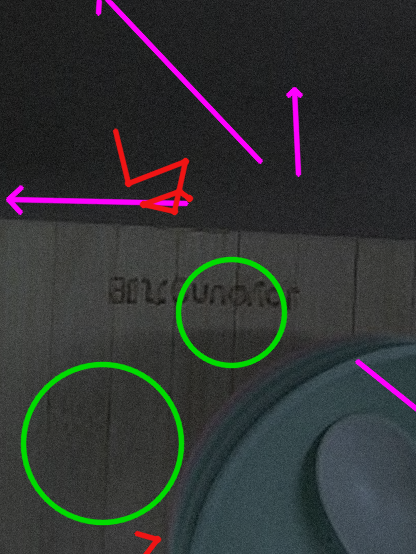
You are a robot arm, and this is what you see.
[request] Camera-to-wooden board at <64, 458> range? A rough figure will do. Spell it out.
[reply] thirty-five centimetres
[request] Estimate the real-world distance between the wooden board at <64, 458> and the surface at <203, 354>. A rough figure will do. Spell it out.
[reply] six centimetres
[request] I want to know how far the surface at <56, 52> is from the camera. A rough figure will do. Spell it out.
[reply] thirty-six centimetres
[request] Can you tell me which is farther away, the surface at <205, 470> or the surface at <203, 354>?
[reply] the surface at <203, 354>
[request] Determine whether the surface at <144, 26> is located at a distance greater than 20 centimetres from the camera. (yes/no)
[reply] yes
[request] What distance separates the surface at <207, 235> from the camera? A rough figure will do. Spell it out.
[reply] thirty-six centimetres
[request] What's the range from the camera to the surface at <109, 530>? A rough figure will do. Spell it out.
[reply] thirty-six centimetres
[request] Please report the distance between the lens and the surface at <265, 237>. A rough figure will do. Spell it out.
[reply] thirty-six centimetres
